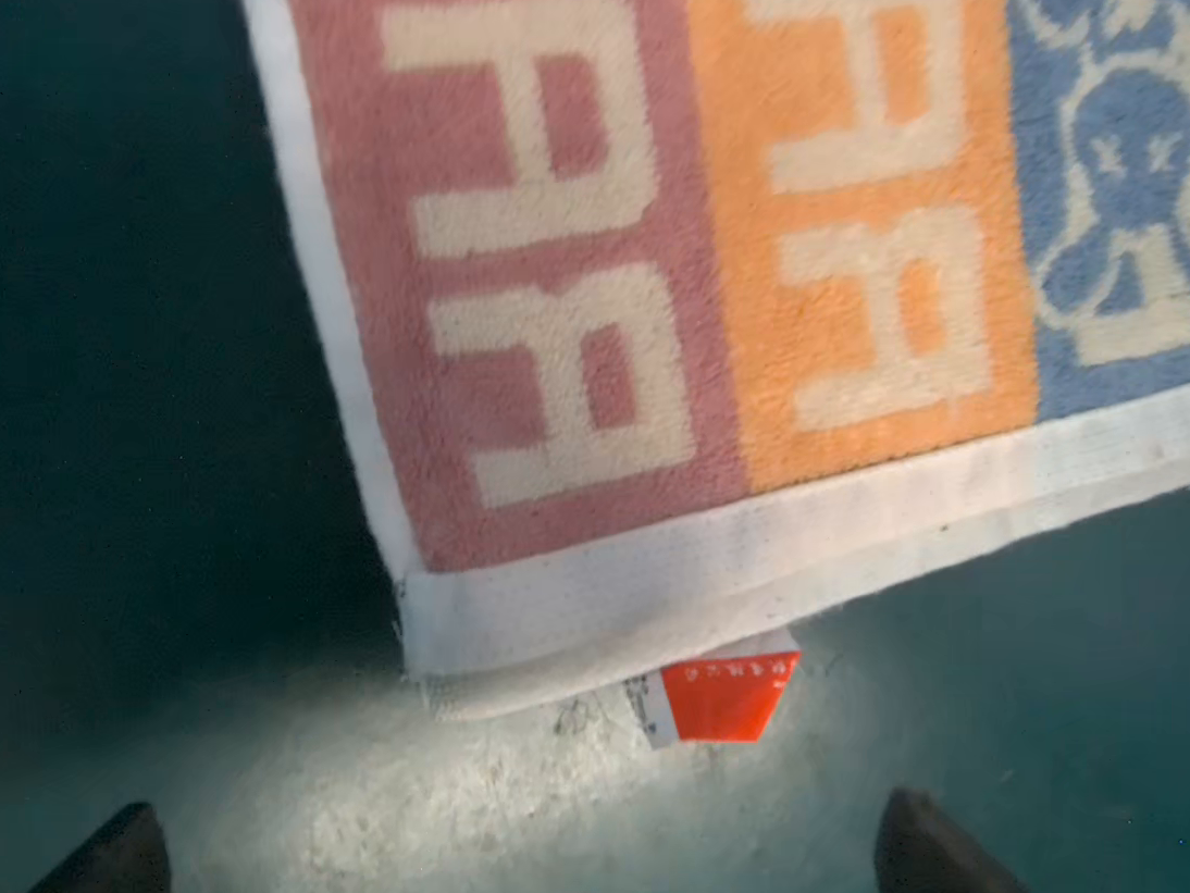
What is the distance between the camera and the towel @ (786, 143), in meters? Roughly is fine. It's about 0.13 meters away.
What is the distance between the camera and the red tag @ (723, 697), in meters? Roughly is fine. It's about 0.13 meters away.
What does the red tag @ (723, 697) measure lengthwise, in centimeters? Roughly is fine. Roughly 3 centimeters at its longest.
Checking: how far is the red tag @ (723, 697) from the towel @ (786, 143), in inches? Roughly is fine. It's about 4 inches.
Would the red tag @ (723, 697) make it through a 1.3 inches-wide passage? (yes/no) Yes.
